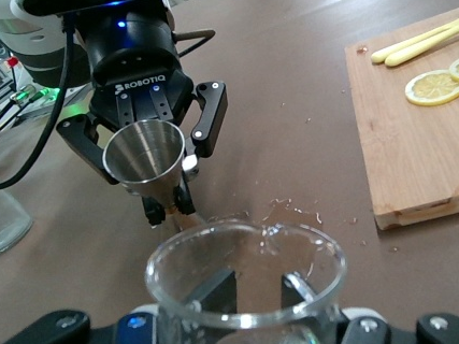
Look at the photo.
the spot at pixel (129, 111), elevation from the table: 13.4cm.
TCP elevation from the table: 10.7cm.
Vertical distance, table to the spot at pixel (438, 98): 2.1cm.
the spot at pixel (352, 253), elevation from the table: 0.0cm.
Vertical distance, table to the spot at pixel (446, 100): 2.0cm.
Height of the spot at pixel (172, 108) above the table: 12.1cm.
